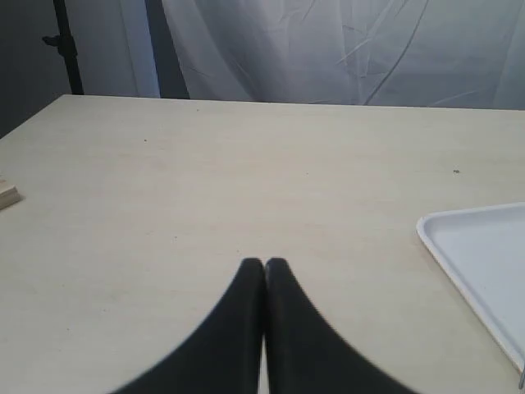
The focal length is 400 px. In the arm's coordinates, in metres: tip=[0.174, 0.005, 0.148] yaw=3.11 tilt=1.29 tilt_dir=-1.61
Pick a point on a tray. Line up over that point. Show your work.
Tray: pixel (477, 244)
Spot straight below the gripper: below the image
Error right in the image ≈ 0.197 m
Error up in the image ≈ 0.186 m
Image right, in the arm's axes = (cos(yaw), sin(yaw)) = (cos(3.11), sin(3.11)) = (-1.000, 0.032)
Image up, in the arm's axes = (-sin(yaw), cos(yaw)) = (-0.032, -1.000)
Move = error right · image right + error up · image up = 0.197 · (-1.000, 0.032) + 0.186 · (-0.032, -1.000) = (-0.203, -0.180) m
Target = tip + move = (0.174, 0.005) + (-0.203, -0.180) = (-0.029, -0.175) m
Length of the move = √((-0.203)² + (-0.180)²) = 0.271 m
Already lined up (within 0.02 m)? 0.271 ≥ 0.02, so no
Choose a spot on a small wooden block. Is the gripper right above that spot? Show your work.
Small wooden block: pixel (13, 196)
Spot straight below the gripper: below the image
Error right in the image ≈ -0.256 m
Error up in the image ≈ 0.252 m
Image right, in the arm's axes = (cos(yaw), sin(yaw)) = (cos(3.11), sin(3.11)) = (-1.000, 0.032)
Image up, in the arm's axes = (-sin(yaw), cos(yaw)) = (-0.032, -1.000)
Move = error right · image right + error up · image up = -0.256 · (-1.000, 0.032) + 0.252 · (-0.032, -1.000) = (0.248, -0.260) m
Target = tip + move = (0.174, 0.005) + (0.248, -0.260) = (0.422, -0.255) m
Length of the move = √(0.248² + (-0.260)²) = 0.359 m
Lined up (within 0.02 m)? 0.359 ≥ 0.02, so no
